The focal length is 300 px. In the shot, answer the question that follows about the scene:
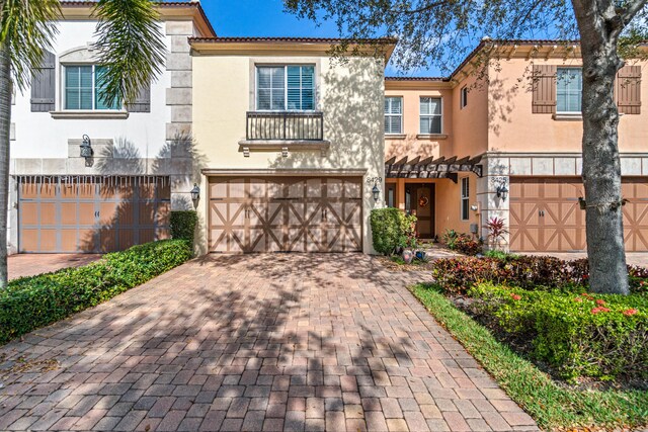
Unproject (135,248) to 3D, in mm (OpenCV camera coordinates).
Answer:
(-4352, 747, 6938)

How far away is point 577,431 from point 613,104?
4030 mm

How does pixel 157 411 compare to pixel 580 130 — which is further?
pixel 580 130

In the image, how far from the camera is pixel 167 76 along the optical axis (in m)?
9.16

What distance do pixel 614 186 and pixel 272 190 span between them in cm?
803

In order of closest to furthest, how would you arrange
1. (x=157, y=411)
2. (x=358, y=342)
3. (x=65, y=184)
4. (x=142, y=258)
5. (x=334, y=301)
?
(x=157, y=411) → (x=358, y=342) → (x=334, y=301) → (x=142, y=258) → (x=65, y=184)

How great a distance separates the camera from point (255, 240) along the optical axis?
985 cm

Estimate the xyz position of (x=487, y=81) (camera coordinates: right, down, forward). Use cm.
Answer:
(485, -399, 893)

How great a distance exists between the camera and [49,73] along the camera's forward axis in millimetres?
9008

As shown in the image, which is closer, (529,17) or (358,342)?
(358,342)

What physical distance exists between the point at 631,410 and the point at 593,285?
2.13 metres

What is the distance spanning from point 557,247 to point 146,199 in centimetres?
1321

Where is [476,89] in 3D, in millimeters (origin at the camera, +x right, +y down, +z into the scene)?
(5149, -4276, 10172)

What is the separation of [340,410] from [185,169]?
862 centimetres

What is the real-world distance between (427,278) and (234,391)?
198 inches

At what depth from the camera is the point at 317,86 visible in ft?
31.2

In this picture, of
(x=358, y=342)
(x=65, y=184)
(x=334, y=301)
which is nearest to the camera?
(x=358, y=342)

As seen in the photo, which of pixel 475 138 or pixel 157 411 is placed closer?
pixel 157 411

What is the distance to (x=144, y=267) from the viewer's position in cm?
645

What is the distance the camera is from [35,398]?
2.66 m

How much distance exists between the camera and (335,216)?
9.89 m

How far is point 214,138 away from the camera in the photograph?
30.9 ft

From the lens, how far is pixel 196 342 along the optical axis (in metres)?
3.72
